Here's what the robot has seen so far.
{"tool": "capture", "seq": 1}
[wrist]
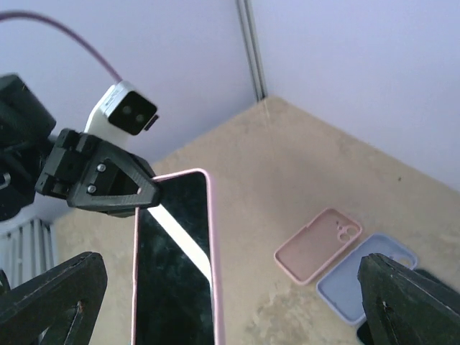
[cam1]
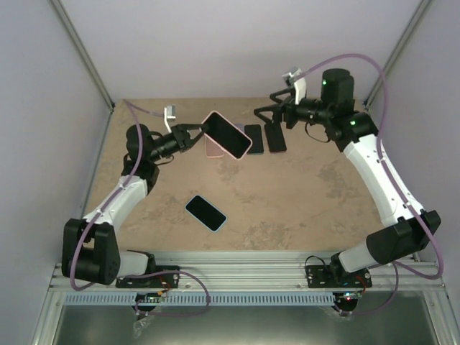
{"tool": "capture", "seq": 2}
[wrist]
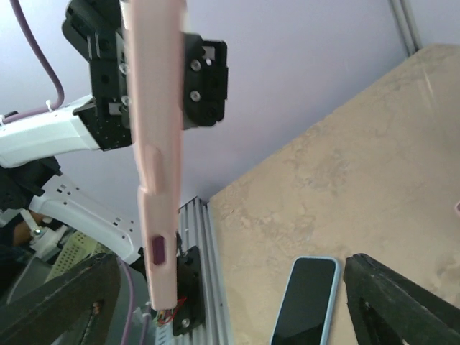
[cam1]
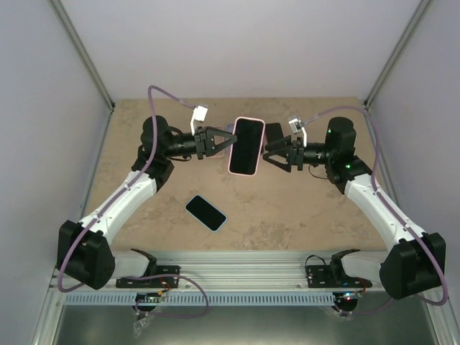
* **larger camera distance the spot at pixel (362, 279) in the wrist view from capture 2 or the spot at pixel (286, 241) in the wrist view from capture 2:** the spot at pixel (286, 241) in the wrist view from capture 2
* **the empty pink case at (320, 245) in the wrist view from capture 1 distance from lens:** 49 cm
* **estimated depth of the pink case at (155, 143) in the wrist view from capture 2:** 8 cm
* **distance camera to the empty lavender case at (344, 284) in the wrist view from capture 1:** 43 cm
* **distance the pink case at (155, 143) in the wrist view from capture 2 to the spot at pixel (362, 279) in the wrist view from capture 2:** 8 cm
